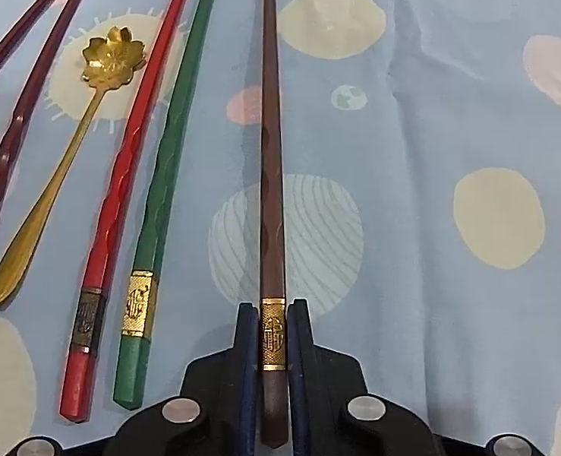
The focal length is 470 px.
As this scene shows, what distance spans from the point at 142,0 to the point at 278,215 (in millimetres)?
136

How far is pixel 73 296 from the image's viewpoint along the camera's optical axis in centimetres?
13.7

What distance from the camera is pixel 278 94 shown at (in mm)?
168

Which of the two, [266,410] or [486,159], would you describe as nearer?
[266,410]

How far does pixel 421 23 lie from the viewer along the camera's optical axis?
0.183m

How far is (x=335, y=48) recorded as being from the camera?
0.179 m

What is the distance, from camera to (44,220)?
15.0 centimetres

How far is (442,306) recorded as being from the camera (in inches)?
5.20

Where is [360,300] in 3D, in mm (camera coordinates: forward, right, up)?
(134, 23, -21)

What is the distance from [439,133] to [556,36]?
0.093m

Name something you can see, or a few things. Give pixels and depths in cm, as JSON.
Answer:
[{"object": "brown chopstick", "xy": [272, 111], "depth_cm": 16.3}, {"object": "blue spotted cloth", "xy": [499, 71], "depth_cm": 17.0}]

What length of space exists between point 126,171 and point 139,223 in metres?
0.020

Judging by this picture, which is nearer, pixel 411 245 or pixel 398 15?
pixel 411 245

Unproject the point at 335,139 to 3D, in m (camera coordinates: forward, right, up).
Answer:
(0.159, 0.019, 0.030)

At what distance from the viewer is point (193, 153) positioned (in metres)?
0.159

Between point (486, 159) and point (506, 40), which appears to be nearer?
point (486, 159)

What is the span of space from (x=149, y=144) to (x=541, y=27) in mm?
181

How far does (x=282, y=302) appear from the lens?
13.1 centimetres
